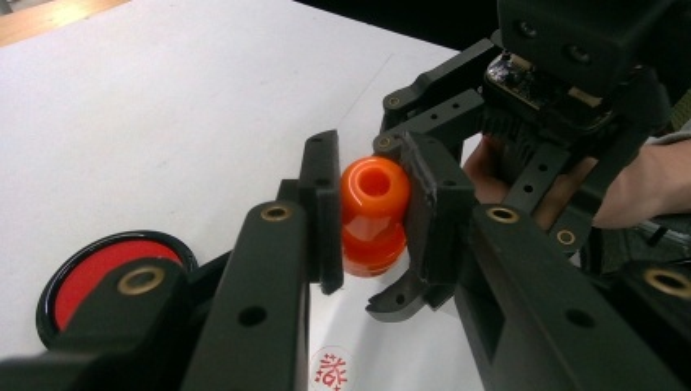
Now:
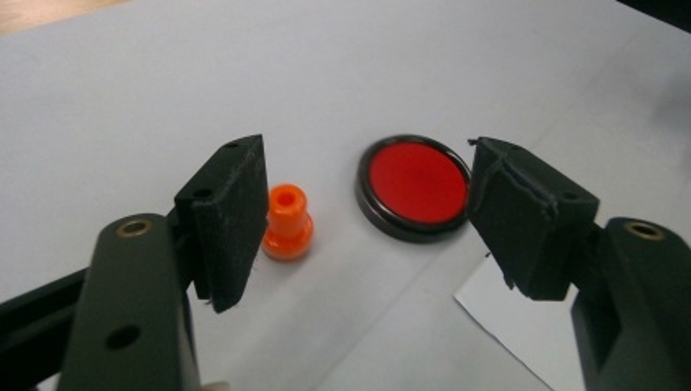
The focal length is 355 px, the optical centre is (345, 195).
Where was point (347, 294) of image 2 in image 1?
out of view
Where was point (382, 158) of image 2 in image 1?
[75, 277]
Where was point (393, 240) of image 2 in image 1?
hidden
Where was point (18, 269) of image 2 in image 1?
out of view
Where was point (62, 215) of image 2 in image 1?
out of view
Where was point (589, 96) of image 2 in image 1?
[346, 127]
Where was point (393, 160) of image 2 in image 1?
[92, 274]
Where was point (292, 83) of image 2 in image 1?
out of view
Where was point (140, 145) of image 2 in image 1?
out of view
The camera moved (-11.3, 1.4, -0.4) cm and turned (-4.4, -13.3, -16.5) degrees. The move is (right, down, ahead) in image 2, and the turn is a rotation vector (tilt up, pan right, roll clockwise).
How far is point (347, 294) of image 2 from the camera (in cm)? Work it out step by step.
Same point in image 1: out of view, so can't triangulate
Depth ≈ 16.5 cm
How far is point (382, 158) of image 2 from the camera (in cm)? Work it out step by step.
Same point in image 1: (75, 277)
Lens distortion: small
Corrected for the turn = (75, 277) rotated by (4.4, 13.3, 16.5) degrees = (181, 182)
Parallax in x = 181 − 382 = -201 px
Pixels from centre = 181 − 345 = -164 px
Depth = (focal length × move right − pixels from centre × move ahead) / parallax = (355 × (-11.3) − (-164) × (-0.4)) / (-201) = (-4011.5 − 65.6) / (-201) = -4077.1 / (-201) = 20.3 cm
